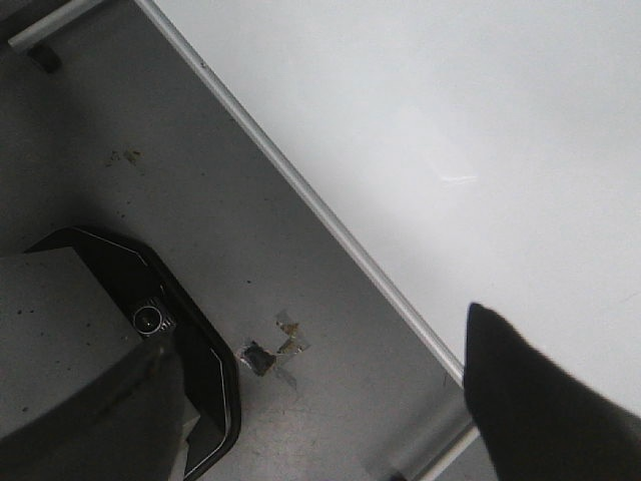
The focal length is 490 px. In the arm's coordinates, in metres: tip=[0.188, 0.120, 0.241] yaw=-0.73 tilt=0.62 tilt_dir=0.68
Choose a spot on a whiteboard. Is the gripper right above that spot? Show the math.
Whiteboard: at (451, 120)
Going straight down, the gripper lands at: (274, 360)
Gap right in the image ~ 0.104 m
Gap up in the image ~ 0.151 m
Image right, in the arm's axes = (cos(yaw), sin(yaw)) = (cos(-0.73), sin(-0.73)) = (0.745, -0.667)
Image up, in the arm's axes = (-sin(yaw), cos(yaw)) = (0.667, 0.745)
Move = gap right * image right + gap up * image up = 0.104 * (0.745, -0.667) + 0.151 * (0.667, 0.745) = (0.178, 0.043) m
New position = tip + move = (0.188, 0.120) + (0.178, 0.043) = (0.366, 0.163) m
Length of the move = sqrt(0.178**2 + 0.043**2) = 0.183 m
Lined up (within 0.02 m)? 0.183 >= 0.02, so no
